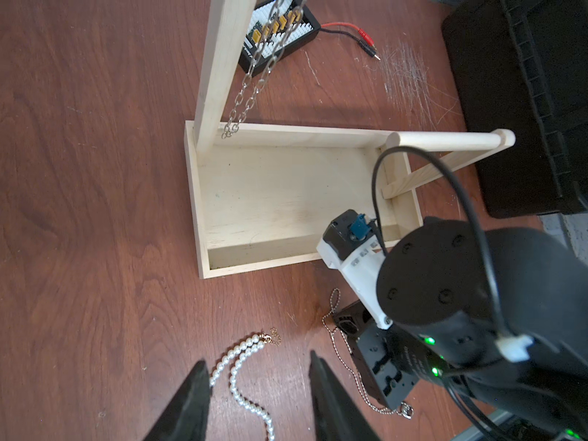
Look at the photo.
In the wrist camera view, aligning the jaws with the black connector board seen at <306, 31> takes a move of 2.5 inches right and 6.4 inches up.
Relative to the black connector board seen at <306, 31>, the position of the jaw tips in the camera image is lower.
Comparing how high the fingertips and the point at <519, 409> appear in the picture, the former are higher.
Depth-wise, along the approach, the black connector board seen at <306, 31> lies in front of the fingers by 14.8 inches.
